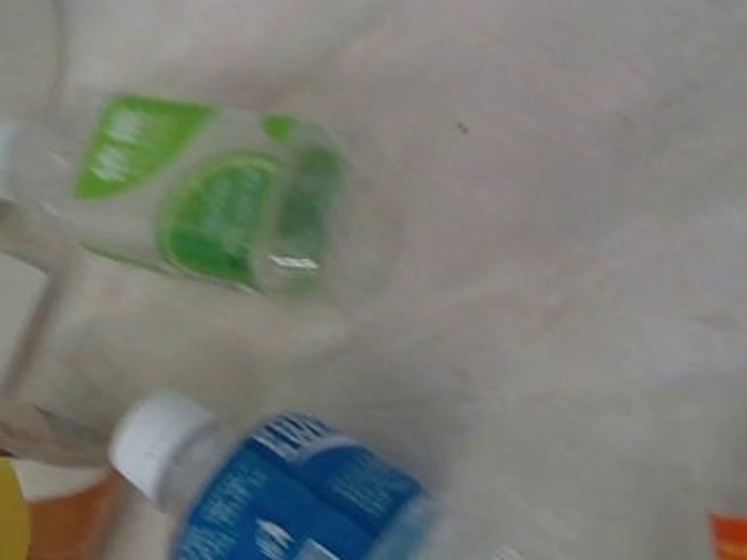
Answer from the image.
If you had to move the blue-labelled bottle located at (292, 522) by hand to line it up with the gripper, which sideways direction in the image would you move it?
right
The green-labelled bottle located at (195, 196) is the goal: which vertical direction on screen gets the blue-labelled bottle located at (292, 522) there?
up
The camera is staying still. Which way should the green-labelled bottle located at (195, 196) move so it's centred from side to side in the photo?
right
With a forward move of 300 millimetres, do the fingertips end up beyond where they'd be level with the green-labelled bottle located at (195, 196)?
Yes.
